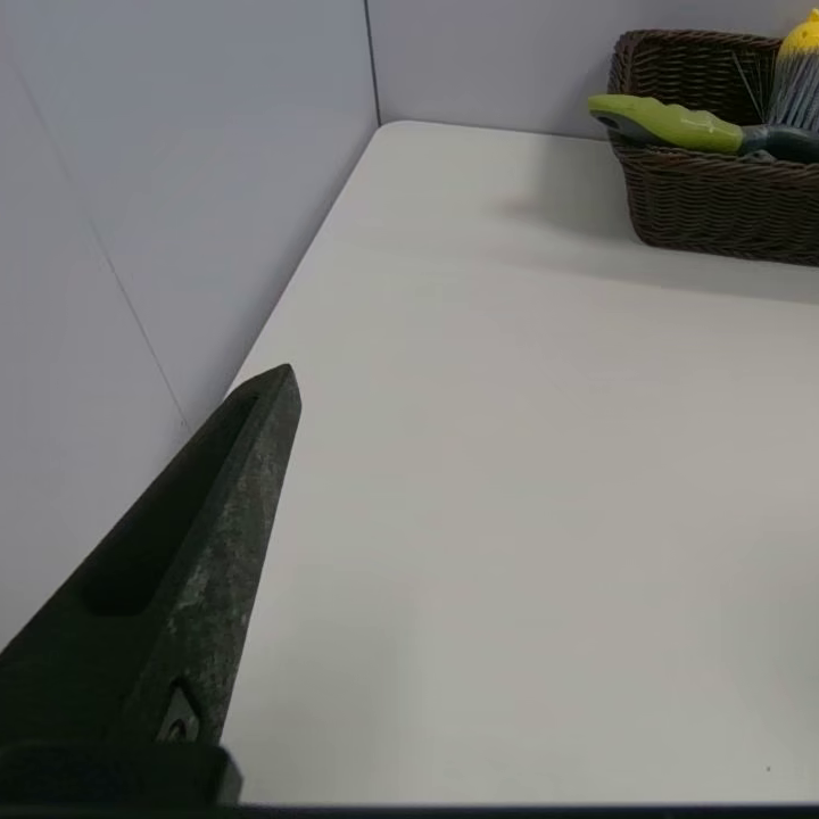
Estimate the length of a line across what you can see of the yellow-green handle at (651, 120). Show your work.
Real span ≈ 10.6 cm
Opposite edges: (591, 113), (743, 133)
Span in pixels = √((743 − 591)² + (133 − 113)²) = 153 px
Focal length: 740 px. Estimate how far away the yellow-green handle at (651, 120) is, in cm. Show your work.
Depth = focal length × real span / span in pixels = 740 × 10.6 / 153 = 51.3 cm
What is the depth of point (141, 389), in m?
0.41
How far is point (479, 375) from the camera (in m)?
0.49
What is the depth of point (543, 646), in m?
0.37
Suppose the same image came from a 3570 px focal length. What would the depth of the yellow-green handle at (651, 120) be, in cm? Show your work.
Depth = focal length × real span / span in pixels = 3570 × 10.6 / 153 = 247.3 cm
